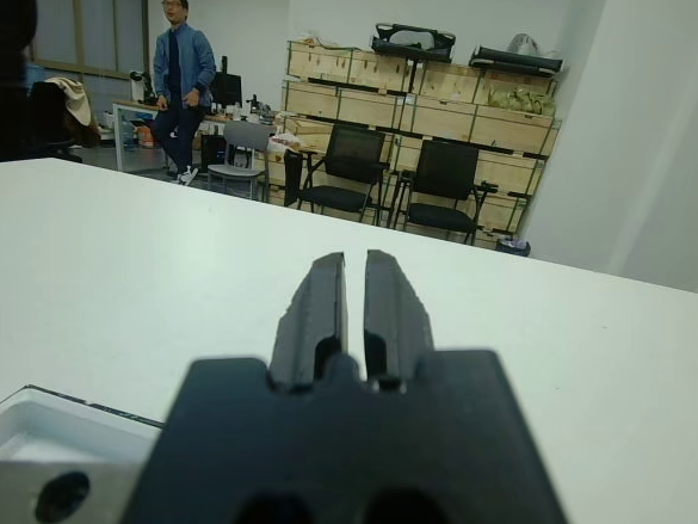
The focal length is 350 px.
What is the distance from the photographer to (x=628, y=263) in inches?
95.98

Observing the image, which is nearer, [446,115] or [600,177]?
[600,177]

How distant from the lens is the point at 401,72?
2779 millimetres

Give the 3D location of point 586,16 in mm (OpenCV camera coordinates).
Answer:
(1540, -1595, 2287)

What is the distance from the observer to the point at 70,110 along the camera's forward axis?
2.224 m

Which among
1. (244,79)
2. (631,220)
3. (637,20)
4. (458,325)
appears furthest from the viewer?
(244,79)

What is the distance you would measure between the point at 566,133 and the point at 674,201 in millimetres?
817

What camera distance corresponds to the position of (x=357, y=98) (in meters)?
2.951

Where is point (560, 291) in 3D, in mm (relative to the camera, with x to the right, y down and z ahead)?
(294, 42, 488)

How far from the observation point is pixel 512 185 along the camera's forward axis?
266.1 centimetres

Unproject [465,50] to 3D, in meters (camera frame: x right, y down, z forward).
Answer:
(0.886, -1.599, 2.719)

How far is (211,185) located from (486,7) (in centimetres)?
249.7

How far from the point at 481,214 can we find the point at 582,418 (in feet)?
8.927

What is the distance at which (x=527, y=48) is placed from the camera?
8.405ft

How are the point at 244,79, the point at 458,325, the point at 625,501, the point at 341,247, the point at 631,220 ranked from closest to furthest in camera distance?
1. the point at 625,501
2. the point at 458,325
3. the point at 341,247
4. the point at 631,220
5. the point at 244,79

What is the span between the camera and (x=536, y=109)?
2532 mm

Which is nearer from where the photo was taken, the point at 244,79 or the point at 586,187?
the point at 586,187

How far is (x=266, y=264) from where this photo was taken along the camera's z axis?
42.5 centimetres

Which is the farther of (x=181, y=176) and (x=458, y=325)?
(x=181, y=176)

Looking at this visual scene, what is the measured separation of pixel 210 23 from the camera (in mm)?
3807

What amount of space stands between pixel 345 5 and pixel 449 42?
0.971 metres

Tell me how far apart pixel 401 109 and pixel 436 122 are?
298mm

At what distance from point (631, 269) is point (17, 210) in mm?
3123
